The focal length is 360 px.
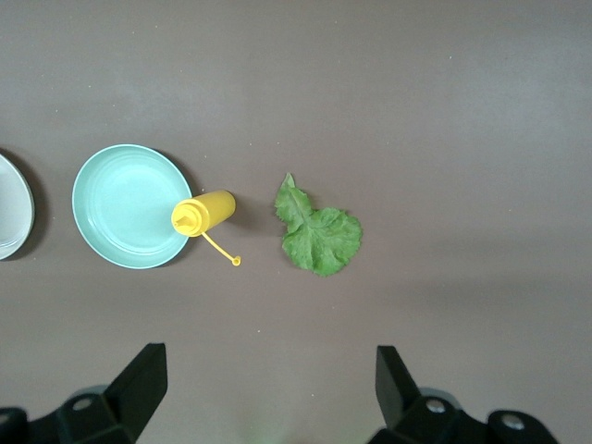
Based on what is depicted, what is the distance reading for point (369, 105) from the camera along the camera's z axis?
1.739 ft

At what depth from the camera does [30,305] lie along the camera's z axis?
0.64 m

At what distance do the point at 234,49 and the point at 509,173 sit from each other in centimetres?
45.0

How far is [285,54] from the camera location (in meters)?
0.52

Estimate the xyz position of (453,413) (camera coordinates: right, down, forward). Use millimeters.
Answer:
(45, 54, 102)

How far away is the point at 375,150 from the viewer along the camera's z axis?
54.2cm

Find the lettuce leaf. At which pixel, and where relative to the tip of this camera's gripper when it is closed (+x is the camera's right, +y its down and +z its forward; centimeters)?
(317, 233), offset (4.1, -4.4, 39.9)

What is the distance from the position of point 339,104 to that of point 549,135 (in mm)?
312

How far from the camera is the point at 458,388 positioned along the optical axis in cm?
60.8

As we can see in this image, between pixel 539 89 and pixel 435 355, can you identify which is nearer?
pixel 539 89

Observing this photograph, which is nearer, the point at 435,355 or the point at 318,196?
the point at 318,196

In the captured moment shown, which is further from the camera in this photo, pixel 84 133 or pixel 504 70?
pixel 84 133

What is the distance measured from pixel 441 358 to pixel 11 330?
76.9cm

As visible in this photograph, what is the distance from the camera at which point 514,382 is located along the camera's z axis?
59.8 cm

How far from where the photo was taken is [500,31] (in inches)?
19.61

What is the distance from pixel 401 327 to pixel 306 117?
37.3cm

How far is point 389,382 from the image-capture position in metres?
0.12

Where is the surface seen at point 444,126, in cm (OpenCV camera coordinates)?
(21.6, -14.4, 52.8)
